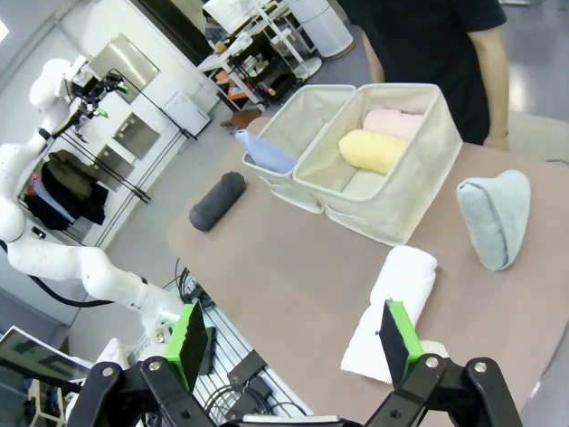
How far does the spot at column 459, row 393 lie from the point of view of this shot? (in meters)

0.08m.

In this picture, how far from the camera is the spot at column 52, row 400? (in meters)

2.08m.

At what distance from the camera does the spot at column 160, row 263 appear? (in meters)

2.92m.

